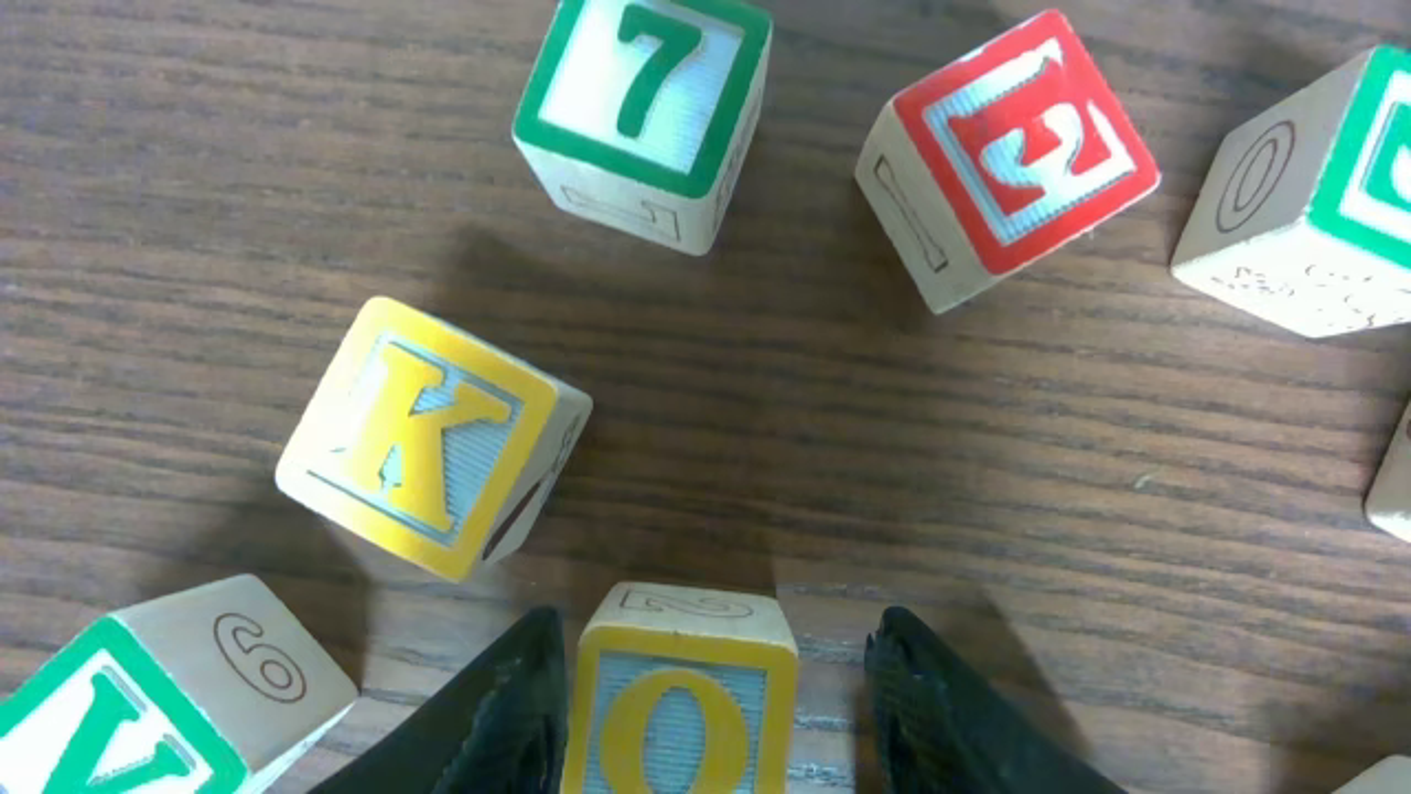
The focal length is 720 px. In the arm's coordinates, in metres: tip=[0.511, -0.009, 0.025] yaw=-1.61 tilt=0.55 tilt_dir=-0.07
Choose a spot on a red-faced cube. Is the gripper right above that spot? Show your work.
Red-faced cube: pixel (1008, 153)
Going straight down, the gripper lands at: (703, 652)
Offset right in the image ≈ 0.041 m
Offset up in the image ≈ 0.069 m
Image right, in the arm's axes = (cos(yaw), sin(yaw)) = (cos(-1.61), sin(-1.61)) = (-0.039, -0.999)
Image up, in the arm's axes = (-sin(yaw), cos(yaw)) = (0.999, -0.039)
Move = offset right × image right + offset up × image up = 0.041 × (-0.039, -0.999) + 0.069 × (0.999, -0.039) = (0.067, -0.044) m
Target = tip + move = (0.511, -0.009) + (0.067, -0.044) = (0.578, -0.053) m
Length of the move = √(0.067² + (-0.044)²) = 0.080 m
Lined up (within 0.02 m)? 0.080 ≥ 0.02, so no
